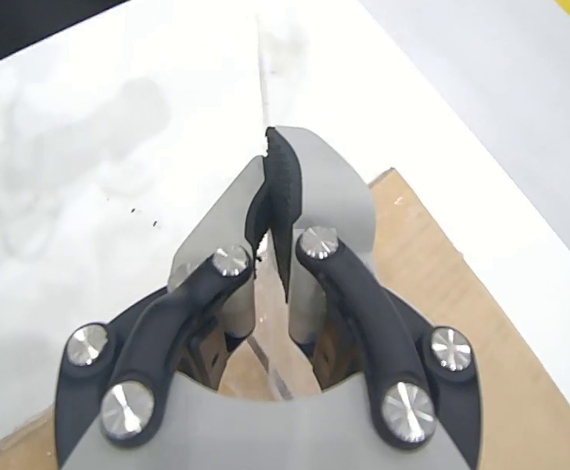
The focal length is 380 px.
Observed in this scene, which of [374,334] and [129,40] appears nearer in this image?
[374,334]

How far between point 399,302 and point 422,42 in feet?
4.400

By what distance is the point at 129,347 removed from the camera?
7.2 centimetres

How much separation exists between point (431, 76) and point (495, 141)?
297 millimetres

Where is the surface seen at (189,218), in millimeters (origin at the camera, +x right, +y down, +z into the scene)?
(-89, -15, 339)

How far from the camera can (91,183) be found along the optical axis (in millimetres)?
325

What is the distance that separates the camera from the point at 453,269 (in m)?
0.213

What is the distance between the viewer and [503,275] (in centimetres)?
40.3

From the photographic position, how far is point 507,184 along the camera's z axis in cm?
41.7

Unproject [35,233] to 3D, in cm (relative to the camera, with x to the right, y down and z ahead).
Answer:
(-21.2, 0.0, 31.2)

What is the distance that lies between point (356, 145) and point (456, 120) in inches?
5.31

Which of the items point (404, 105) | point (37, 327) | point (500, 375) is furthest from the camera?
point (404, 105)

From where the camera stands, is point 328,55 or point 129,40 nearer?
point 129,40

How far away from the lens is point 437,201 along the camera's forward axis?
0.396 meters

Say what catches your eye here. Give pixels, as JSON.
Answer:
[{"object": "thin clear strip", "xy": [262, 68]}]

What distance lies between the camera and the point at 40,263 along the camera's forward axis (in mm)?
311

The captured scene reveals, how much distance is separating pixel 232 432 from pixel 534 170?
1.408 meters

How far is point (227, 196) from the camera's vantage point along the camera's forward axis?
4.27 inches
